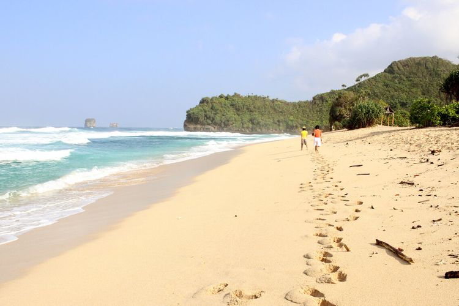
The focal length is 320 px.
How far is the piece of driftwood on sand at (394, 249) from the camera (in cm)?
290.2
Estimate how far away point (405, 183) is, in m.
5.760
